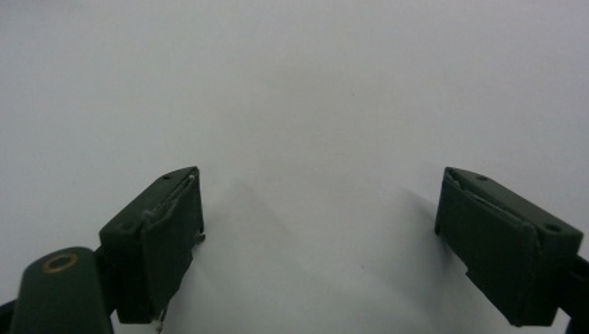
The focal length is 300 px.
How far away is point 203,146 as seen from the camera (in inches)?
4.72

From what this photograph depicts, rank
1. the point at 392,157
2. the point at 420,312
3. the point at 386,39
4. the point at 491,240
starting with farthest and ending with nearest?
1. the point at 386,39
2. the point at 392,157
3. the point at 420,312
4. the point at 491,240

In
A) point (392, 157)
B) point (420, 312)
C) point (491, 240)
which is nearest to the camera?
point (491, 240)

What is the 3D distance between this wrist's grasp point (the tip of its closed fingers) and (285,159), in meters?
0.016

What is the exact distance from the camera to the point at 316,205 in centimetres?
10.9

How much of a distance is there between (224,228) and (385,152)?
0.222 ft

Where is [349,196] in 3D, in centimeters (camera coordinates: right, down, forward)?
(2.0, 1.1, 11.1)

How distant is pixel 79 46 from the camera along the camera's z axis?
0.484 ft

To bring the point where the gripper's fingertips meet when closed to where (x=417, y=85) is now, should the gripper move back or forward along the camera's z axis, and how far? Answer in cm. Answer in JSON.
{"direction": "forward", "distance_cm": 2.3}

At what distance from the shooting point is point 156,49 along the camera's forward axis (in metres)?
0.146

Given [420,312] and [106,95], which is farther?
[106,95]

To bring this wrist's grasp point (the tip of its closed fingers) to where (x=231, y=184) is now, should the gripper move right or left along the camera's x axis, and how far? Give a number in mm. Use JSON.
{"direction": "left", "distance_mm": 32}

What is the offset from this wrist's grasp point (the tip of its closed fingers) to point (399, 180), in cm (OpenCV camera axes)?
(3.1, -0.1, 0.1)

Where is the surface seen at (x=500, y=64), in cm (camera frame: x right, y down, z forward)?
(9.8, -4.8, 14.3)

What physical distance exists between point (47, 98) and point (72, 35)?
0.134 feet

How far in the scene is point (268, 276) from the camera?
0.098 metres

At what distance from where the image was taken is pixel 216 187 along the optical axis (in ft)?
0.367

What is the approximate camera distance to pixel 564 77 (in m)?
0.139

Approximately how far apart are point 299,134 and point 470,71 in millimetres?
88

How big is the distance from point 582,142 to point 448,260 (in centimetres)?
8.1

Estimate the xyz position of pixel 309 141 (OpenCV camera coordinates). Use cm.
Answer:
(0.6, -1.0, 12.1)

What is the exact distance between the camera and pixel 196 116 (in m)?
0.127

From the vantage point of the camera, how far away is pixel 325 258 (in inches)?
3.95

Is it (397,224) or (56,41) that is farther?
(56,41)

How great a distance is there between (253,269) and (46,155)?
95 millimetres

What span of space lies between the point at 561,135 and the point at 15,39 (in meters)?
0.256

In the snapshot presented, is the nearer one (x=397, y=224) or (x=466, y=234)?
(x=466, y=234)
